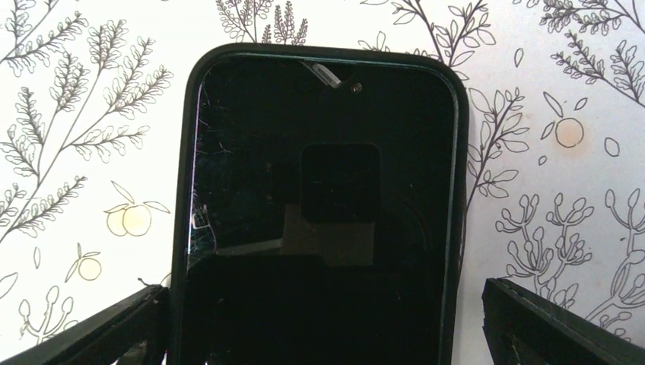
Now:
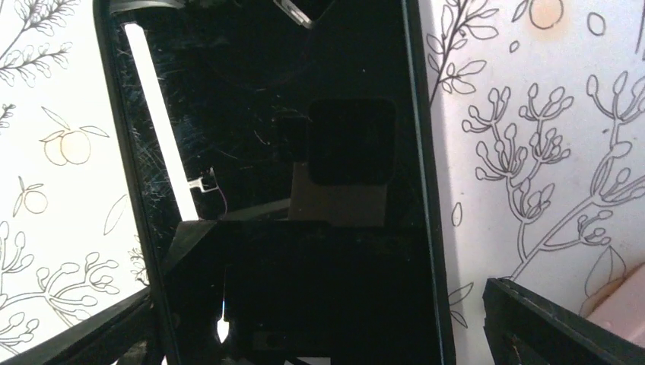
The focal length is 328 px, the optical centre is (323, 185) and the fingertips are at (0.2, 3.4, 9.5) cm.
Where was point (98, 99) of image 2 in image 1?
[165, 178]
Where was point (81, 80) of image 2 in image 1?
[152, 159]
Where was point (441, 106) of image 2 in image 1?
[478, 207]
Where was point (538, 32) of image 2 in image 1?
[563, 149]
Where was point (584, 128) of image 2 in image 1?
[604, 235]
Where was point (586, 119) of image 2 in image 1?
[605, 227]
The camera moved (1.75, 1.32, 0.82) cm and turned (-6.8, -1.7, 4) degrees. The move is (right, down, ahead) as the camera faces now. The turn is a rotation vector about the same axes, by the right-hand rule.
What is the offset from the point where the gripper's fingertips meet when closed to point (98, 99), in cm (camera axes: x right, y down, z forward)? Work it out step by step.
Same point in image 1: (165, 178)
Lens distortion: small
Corrected for the turn = (165, 178) rotated by (6.8, 1.7, -4) degrees = (174, 150)
Disparity in x = 174 - 98 = 76 px
Pixels from centre = 174 - 323 = -149 px
Depth = (focal length · move right - pixels from centre · move ahead) / disparity = (328 · 1.75 - (-149) · 0.82) / 76 = (574 - (-122.18)) / 76 = 696.18 / 76 = 9.2 cm
Right of the camera = (x - centre x) · depth / focal length = (98 - 323) · 9.2 / 328 = -6.3 cm
Down from the camera = (y - centre y) · depth / focal length = (99 - 185) · 9.2 / 328 = -2.4 cm
From the fingertips = (right, down, depth) - fingertips = (-6.3, -2.4, 9.2) - (0.2, 3.4, 9.5) = (-6.5, -5.8, -0.3) cm
If I closed now, would that point be between the fingertips? no
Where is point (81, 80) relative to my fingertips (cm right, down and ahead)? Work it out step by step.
Same point in image 1: (152, 159)
Lens distortion: small
Corrected for the turn = (152, 159) rotated by (6.8, 1.7, -4) degrees = (159, 132)
Disparity in x = 159 - 81 = 78 px
Pixels from centre = 159 - 323 = -164 px
Depth = (focal length · move right - pixels from centre · move ahead) / disparity = (328 · 1.75 - (-164) · 0.82) / 78 = (574 - (-134.48)) / 78 = 708.48 / 78 = 9.1 cm
Right of the camera = (x - centre x) · depth / focal length = (81 - 323) · 9.1 / 328 = -6.7 cm
Down from the camera = (y - centre y) · depth / focal length = (80 - 185) · 9.1 / 328 = -2.9 cm
From the fingertips = (right, down, depth) - fingertips = (-6.7, -2.9, 9.1) - (0.2, 3.4, 9.5) = (-6.9, -6.3, -0.4) cm
If I closed now, would that point be between the fingertips? no
